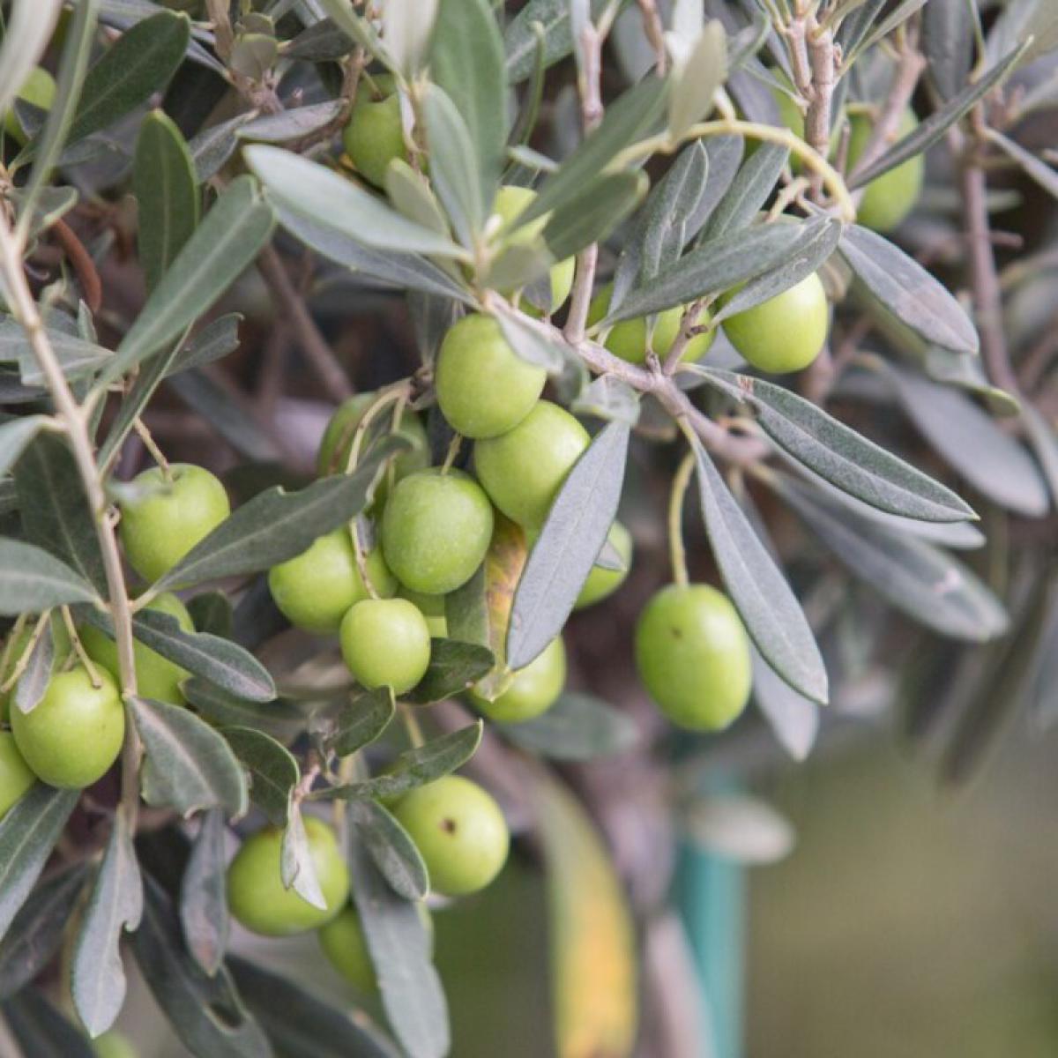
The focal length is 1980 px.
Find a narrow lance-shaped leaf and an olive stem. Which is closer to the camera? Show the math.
Narrow lance-shaped leaf: at (841, 453), depth ≈ 29.2 cm
Olive stem: at (678, 518), depth ≈ 34.1 cm
Depths: 29.2 < 34.1
Closer: narrow lance-shaped leaf
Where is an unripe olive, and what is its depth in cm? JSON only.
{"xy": [694, 656], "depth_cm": 33.0}
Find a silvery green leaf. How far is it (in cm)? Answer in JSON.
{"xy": [760, 586], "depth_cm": 29.8}
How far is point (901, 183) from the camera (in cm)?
34.8
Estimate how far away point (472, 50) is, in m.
0.26
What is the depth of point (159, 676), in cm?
29.3
